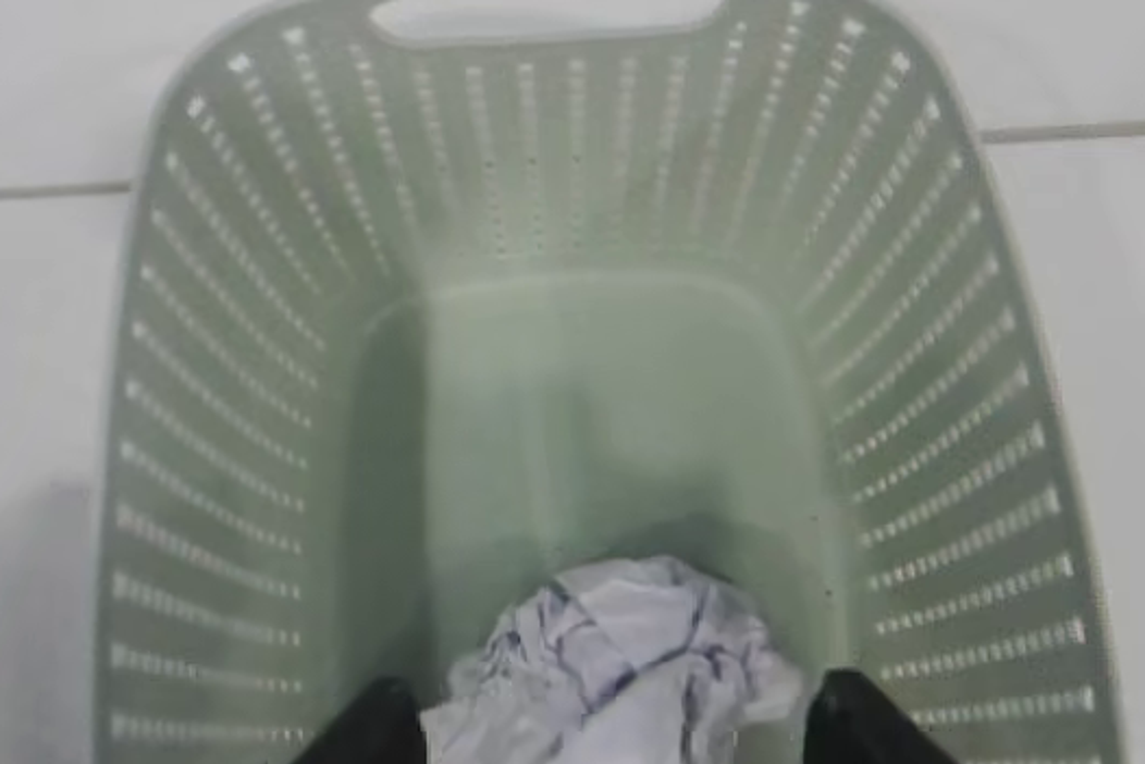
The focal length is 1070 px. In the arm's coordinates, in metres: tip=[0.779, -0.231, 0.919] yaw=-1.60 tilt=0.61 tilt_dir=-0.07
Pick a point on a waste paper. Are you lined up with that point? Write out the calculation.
Waste paper: pixel (595, 752)
Spot straight below the gripper: (590, 695)
Error right in the image ≈ 0.001 m
Error up in the image ≈ -0.011 m
Image right, in the arm's axes = (cos(yaw), sin(yaw)) = (cos(-1.60), sin(-1.60)) = (-0.029, -1.000)
Image up, in the arm's axes = (-sin(yaw), cos(yaw)) = (1.000, -0.029)
Move = error right × image right + error up × image up = 0.001 × (-0.029, -1.000) + (-0.011) × (1.000, -0.029) = (-0.011, -0.001) m
New position = tip + move = (0.779, -0.231) + (-0.011, -0.001) = (0.768, -0.232) m
Length of the move = √((-0.011)² + (-0.001)²) = 0.011 m
Lined up (within 0.02 m)? 0.011 < 0.02, so yes
